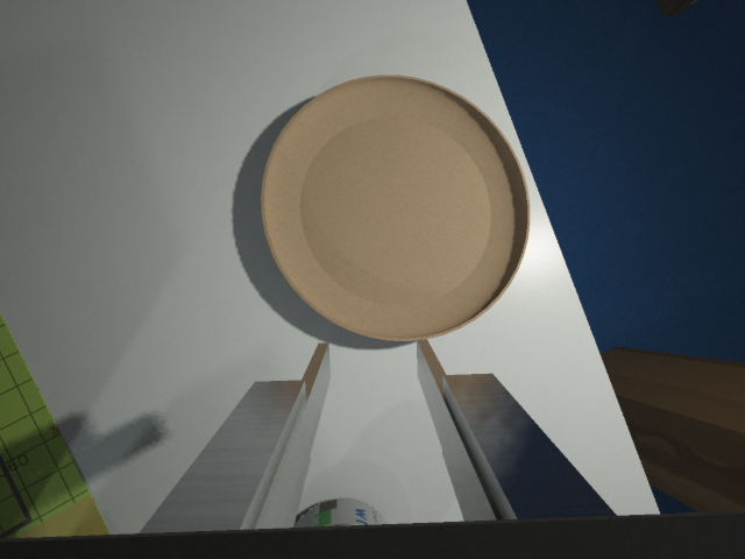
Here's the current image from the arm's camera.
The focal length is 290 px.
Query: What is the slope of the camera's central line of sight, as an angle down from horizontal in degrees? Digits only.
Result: 81
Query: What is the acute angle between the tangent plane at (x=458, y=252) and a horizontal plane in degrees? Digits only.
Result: 0
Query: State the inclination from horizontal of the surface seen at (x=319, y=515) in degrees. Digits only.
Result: 90
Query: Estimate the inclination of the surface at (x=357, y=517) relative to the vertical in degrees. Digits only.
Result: 0
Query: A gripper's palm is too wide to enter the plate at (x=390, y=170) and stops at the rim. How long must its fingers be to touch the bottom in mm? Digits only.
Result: 15
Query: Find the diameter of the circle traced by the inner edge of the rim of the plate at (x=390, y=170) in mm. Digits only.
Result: 216
